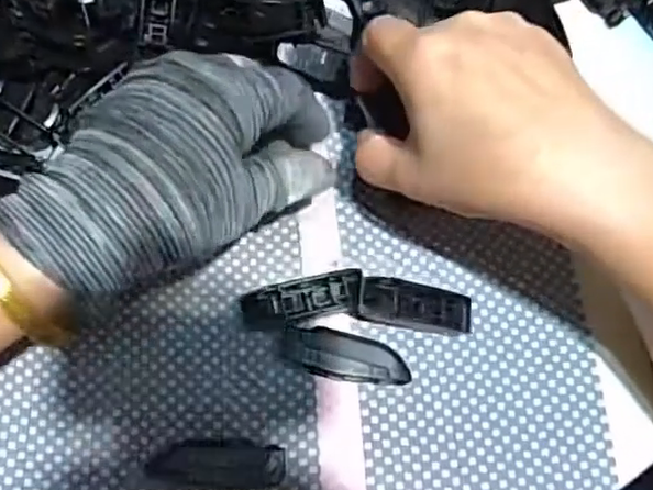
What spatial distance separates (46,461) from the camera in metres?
0.288

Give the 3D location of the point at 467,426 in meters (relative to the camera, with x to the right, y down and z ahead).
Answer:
(0.059, 0.077, 0.310)

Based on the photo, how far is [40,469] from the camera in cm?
28.7

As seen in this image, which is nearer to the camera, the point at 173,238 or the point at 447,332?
the point at 173,238

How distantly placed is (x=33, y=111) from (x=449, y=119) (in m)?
0.195

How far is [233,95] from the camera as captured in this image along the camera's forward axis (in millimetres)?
233

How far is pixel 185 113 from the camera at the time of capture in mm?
226

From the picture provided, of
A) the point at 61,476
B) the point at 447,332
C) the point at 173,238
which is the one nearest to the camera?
the point at 173,238

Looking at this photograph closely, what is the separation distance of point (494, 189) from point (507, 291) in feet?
0.309

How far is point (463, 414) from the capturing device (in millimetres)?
311

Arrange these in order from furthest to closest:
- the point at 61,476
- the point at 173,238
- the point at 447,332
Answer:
1. the point at 447,332
2. the point at 61,476
3. the point at 173,238

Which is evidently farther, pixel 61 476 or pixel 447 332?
pixel 447 332

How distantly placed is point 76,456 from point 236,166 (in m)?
0.148

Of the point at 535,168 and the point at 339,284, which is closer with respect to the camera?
the point at 535,168

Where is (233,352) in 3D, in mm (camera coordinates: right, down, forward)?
(-42, 47, 307)

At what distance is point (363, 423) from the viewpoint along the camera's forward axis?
0.999ft

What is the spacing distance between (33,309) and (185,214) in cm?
5.8

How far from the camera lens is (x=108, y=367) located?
0.302 meters

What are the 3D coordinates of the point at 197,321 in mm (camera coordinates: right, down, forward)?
(-58, 34, 310)

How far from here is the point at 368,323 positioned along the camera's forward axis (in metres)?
0.315

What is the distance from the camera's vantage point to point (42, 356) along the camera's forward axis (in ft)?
0.985

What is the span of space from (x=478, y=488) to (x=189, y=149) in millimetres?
187

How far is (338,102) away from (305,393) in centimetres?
14.2
